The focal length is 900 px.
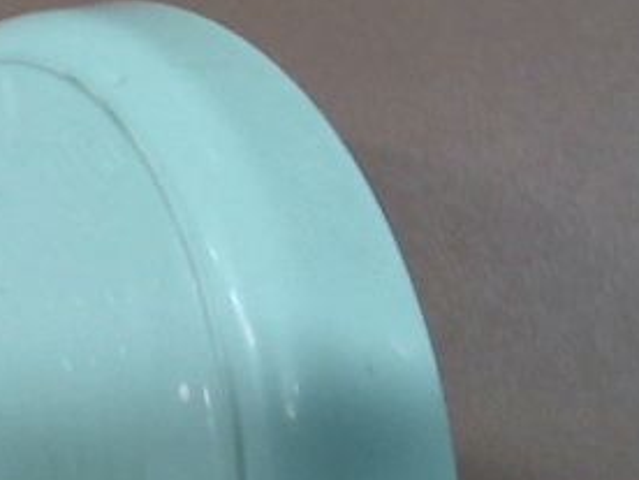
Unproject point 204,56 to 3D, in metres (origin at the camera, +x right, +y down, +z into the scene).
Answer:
(-0.016, -0.025, 0.121)

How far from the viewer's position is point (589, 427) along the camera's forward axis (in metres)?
0.214

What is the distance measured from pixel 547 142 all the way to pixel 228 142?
126mm

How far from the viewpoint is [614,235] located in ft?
0.714

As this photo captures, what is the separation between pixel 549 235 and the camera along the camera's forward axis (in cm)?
21.8

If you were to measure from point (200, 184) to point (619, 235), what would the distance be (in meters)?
0.135

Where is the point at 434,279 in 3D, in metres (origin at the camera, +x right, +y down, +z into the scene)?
(0.026, 0.009, 0.219)

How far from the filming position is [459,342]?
0.218m

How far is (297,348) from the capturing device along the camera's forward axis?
0.346 ft

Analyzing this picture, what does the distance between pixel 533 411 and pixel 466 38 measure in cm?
8.8

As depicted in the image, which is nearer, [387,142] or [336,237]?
[336,237]

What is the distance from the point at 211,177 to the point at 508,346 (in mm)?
124

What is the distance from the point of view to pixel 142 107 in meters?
0.115

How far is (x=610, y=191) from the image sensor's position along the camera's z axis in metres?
0.219

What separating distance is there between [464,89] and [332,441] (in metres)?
0.136

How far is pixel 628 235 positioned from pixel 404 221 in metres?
0.050

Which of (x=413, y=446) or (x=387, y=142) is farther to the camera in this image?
(x=387, y=142)

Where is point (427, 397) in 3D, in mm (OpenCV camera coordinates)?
(12, 19, 114)

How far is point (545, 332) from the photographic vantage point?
0.217m

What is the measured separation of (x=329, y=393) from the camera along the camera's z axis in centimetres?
10.7
